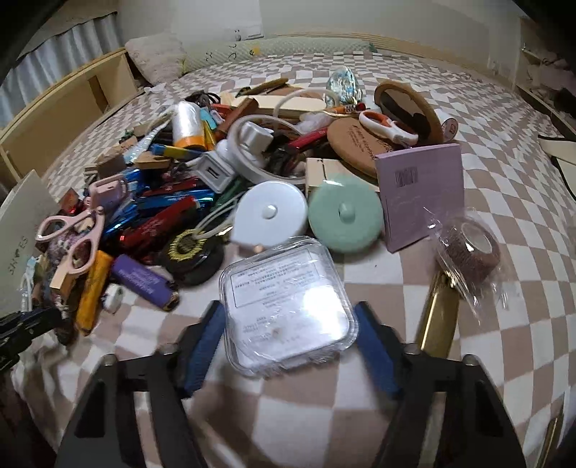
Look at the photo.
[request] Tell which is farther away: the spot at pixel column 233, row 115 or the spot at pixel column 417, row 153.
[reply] spot at pixel column 233, row 115
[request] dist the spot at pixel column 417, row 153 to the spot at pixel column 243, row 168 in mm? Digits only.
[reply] 128
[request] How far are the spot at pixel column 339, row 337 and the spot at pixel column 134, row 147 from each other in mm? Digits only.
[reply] 333
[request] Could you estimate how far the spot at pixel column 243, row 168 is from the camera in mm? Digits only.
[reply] 160
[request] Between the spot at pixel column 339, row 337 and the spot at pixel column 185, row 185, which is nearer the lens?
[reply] spot at pixel column 339, row 337
